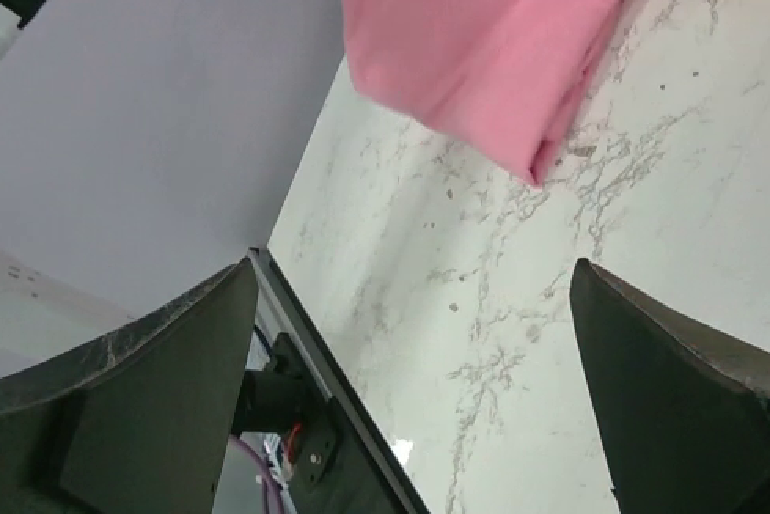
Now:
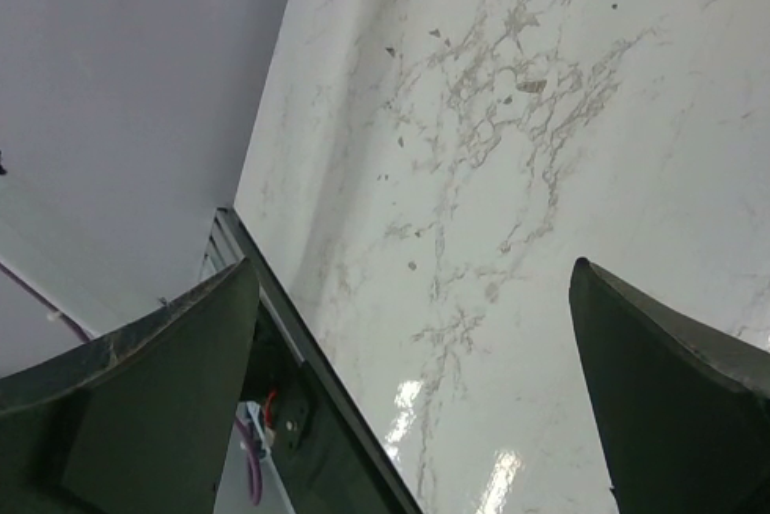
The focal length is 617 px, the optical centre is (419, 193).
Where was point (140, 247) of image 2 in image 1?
[172, 278]
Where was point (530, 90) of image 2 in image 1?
[580, 154]
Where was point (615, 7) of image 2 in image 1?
[662, 87]
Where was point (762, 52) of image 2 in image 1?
out of view
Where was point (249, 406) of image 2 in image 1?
[267, 437]
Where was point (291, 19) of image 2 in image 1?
[344, 77]
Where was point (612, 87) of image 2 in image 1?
[657, 155]
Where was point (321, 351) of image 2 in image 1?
[350, 386]
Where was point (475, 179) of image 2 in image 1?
[522, 231]
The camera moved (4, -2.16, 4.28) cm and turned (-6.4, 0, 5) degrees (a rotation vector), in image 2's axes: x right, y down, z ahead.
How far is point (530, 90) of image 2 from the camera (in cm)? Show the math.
In image 1: (580, 154)
Lens distortion: small
Without the rotation = (580, 154) rotated by (6.4, 0, -5) degrees = (575, 70)
Shift in x = 575 - 530 = 45 px
Pixels from centre = 575 - 419 = 156 px
Depth = (focal length * move right - pixels from centre * move ahead) / shift = (617 * 4 - 156 * 4.28) / 45 = (2468 - 667.68) / 45 = 1800.32 / 45 = 40.0 cm
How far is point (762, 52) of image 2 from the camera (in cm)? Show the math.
In image 1: out of view, so can't triangulate
Estimated depth ≈ 27.4 cm
